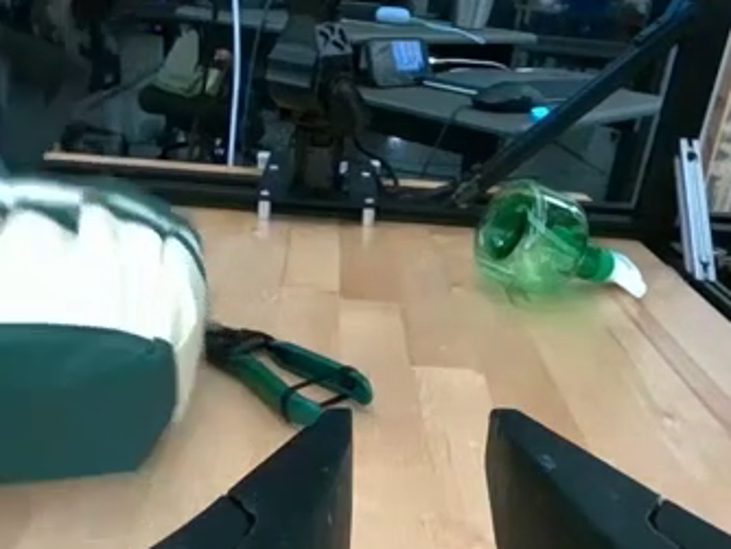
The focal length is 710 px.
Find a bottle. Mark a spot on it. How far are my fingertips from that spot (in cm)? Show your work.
Where the fingertips would meet: at (417, 439), depth ≈ 11.0 cm
Bottle: at (532, 250), depth ≈ 59.3 cm
Ahead = object depth − fingertip depth = 59.3 − 11.0 = 48.3 cm
Right of the fingertips ≈ 14.1 cm
Down from the fingertips ≈ -7.4 cm
Distance = √(ahead² + right² + down²) = √(48.3² + 14.1² + (-7.4)²) = 50.9 cm
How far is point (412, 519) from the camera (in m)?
0.341
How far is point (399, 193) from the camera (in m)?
0.786
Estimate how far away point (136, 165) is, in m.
0.793
